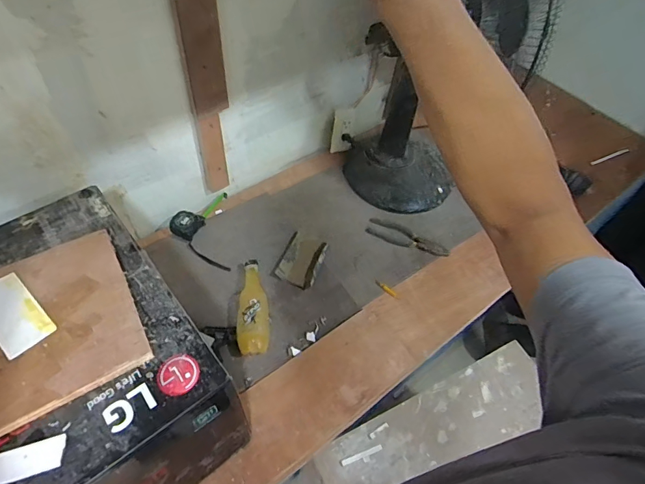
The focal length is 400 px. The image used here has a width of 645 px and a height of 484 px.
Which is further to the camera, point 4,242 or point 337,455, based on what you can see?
point 337,455

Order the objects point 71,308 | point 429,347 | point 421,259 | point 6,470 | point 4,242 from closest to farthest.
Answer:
point 6,470
point 71,308
point 4,242
point 429,347
point 421,259

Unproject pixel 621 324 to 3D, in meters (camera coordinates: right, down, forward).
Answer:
(0.195, 0.054, 0.270)

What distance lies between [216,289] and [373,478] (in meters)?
0.522

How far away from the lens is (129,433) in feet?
1.419

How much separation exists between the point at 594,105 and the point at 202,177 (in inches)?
52.43

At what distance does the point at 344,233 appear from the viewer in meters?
1.013

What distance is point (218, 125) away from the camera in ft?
2.830

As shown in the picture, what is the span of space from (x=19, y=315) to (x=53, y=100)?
0.354 meters

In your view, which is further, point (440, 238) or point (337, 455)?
point (440, 238)

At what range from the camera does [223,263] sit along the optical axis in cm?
93.9

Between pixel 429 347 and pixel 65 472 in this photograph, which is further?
pixel 429 347

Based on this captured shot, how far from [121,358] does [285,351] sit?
0.405 meters

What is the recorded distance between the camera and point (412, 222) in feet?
3.507

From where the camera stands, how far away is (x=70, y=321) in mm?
489

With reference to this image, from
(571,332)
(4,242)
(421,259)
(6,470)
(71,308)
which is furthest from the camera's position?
(421,259)

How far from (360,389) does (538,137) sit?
581 mm

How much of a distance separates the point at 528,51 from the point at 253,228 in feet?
2.177

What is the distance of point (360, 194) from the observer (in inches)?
43.26

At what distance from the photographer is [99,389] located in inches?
18.10

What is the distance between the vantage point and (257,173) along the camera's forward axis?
1.067 meters

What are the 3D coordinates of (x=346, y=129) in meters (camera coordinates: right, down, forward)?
(0.067, -0.316, 1.143)

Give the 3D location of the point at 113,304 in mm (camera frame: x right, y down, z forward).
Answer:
(-266, 79, 507)
